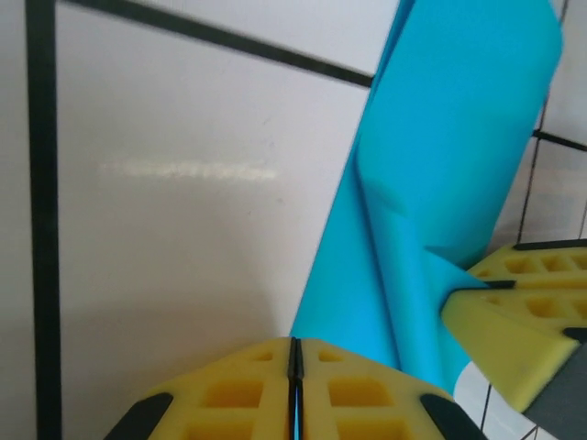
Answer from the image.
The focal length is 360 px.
Q: what depth is the spot at pixel (278, 171) at
Round it. Tell me briefly.
A: 9 cm or so.
Q: does the spot at pixel (468, 139) sit further than 30 cm away from the lens
(yes/no)
A: no
Q: How much further away from here is the sheet @ (440, 156) than the spot at pixel (76, 239)? Round it. Tell me briefly.
A: About 6 cm further away.
Q: How far is the sheet @ (440, 156) to the spot at pixel (468, 139)? Round it. Tell me briefly.
A: ~2 cm
Q: What's the depth of the spot at pixel (356, 125) in this frame? Round it. Tell me briefly.
A: 10 cm.
Q: Give the depth of the spot at pixel (88, 378) relative to the camera. Round it. Tell me briefly.
A: Looks like 7 cm.
Q: Work out how far the spot at pixel (254, 194) is from the camera's viewpoint. Round it. Tell me briefly.
A: 9 cm, roughly.
